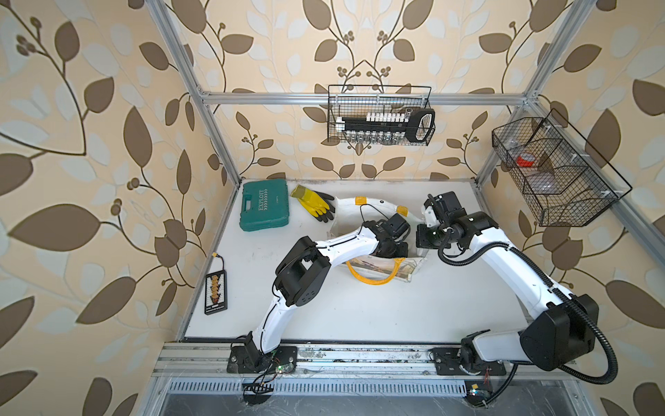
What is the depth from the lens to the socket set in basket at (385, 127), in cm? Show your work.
True span ≈ 10.4 cm
Opposite edges: (385, 112), (385, 142)
Span in pixels = 142 - 112 = 30 px
Focal length ≈ 260 px
Depth = focal length * true span / span in pixels = 260 * 10.4 / 30 = 90.1 cm
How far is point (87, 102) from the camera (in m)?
0.55
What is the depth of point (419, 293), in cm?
88.5
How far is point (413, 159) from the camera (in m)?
1.17
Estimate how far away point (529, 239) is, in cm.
95.0
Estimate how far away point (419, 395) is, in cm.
70.0
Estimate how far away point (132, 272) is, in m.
0.66
